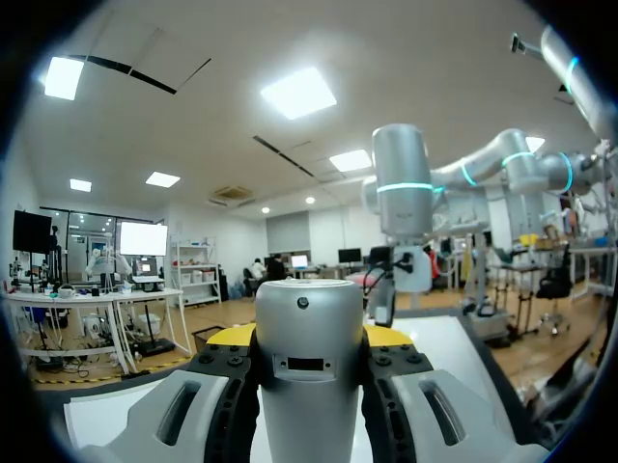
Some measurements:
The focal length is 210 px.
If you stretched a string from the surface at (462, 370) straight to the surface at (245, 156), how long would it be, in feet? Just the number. 11.0
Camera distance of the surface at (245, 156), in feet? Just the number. 9.5
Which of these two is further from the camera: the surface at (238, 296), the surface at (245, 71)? surface at (238, 296)
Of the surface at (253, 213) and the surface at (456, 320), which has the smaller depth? surface at (456, 320)
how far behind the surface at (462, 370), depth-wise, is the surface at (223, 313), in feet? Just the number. 11.1
